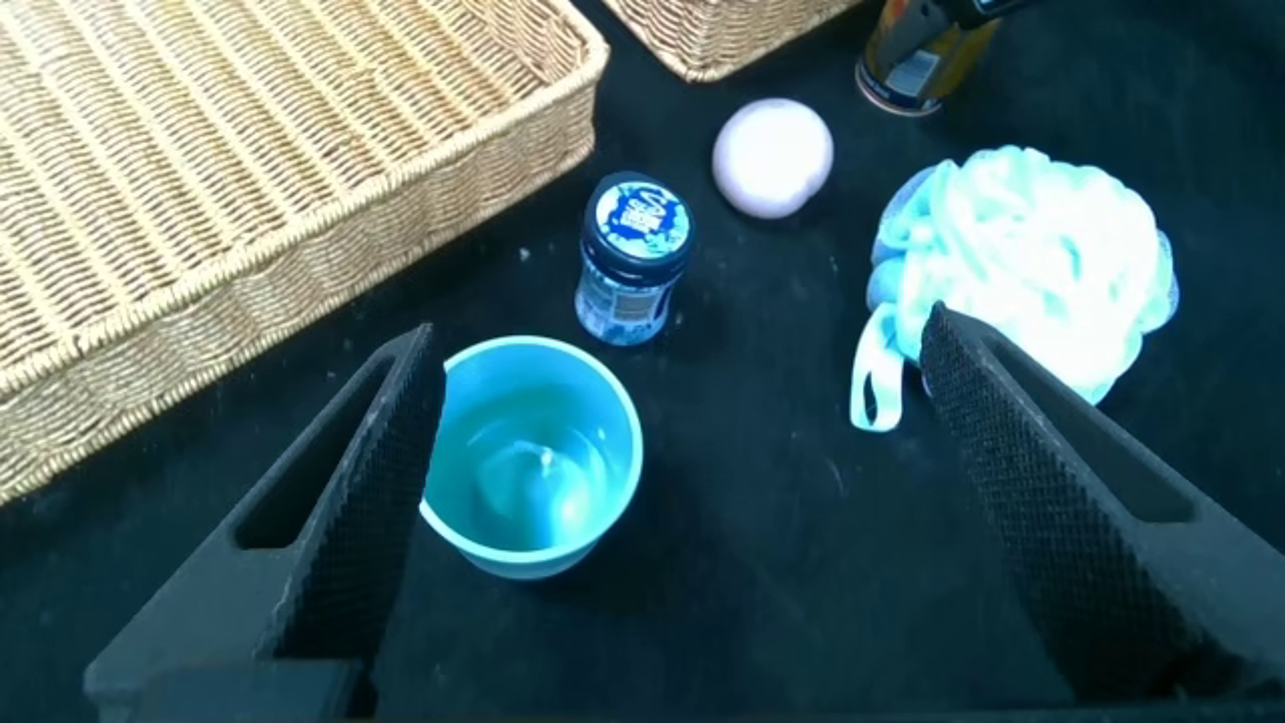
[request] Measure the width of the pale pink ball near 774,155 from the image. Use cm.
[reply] 6.8cm
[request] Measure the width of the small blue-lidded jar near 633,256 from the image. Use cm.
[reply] 4.5cm
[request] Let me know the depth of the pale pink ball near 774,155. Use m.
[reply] 0.355m
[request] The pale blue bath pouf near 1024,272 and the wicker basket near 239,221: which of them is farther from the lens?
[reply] the wicker basket
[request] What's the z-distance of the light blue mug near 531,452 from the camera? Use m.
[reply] 0.301m
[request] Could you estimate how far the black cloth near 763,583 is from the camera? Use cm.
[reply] 29.7cm
